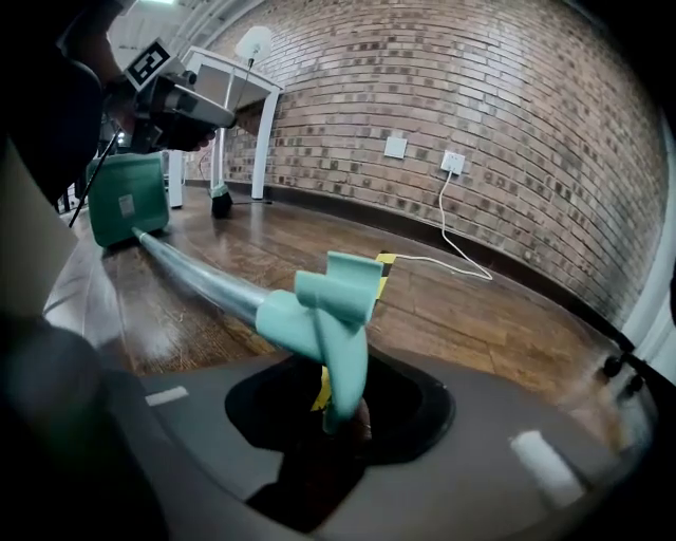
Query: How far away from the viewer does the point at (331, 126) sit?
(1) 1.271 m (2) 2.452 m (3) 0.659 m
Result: (3) 0.659 m
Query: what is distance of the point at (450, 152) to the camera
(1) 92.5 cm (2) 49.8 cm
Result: (2) 49.8 cm
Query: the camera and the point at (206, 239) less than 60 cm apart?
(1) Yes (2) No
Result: (1) Yes
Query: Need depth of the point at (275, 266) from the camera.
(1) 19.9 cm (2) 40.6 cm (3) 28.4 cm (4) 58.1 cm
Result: (3) 28.4 cm
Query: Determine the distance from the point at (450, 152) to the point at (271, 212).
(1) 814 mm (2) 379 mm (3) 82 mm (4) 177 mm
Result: (1) 814 mm
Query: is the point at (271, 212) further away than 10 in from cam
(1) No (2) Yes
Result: (2) Yes
